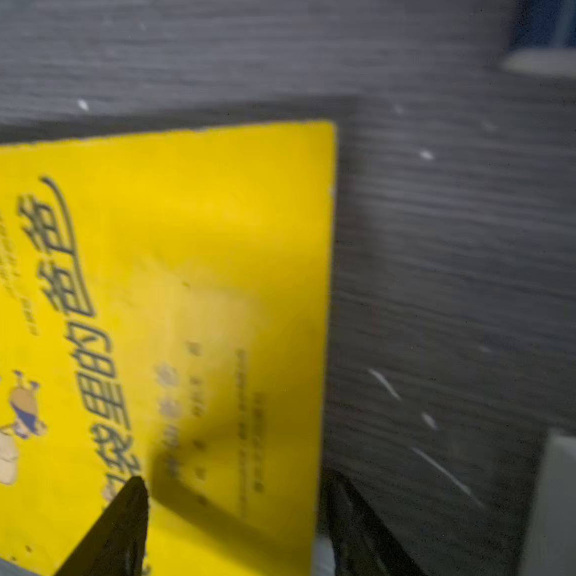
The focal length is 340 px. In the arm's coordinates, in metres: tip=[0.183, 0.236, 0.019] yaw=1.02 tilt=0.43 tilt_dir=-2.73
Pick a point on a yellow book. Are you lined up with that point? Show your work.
Yellow book: at (62, 306)
Where the gripper would land: (235, 494)
Gap right in the image ≈ -0.050 m
Gap up in the image ≈ 0.048 m
Image right, in the arm's axes = (cos(yaw), sin(yaw)) = (cos(1.02), sin(1.02)) = (0.523, 0.852)
Image up, in the arm's axes = (-sin(yaw), cos(yaw)) = (-0.852, 0.523)
Move = gap right × image right + gap up × image up = -0.050 × (0.523, 0.852) + 0.048 × (-0.852, 0.523) = (-0.067, -0.017) m
Target = tip + move = (0.183, 0.236) + (-0.067, -0.017) = (0.116, 0.219) m
Length of the move = √((-0.067)² + (-0.017)²) = 0.069 m
Lined up (within 0.02 m)? 0.069 ≥ 0.02, so no
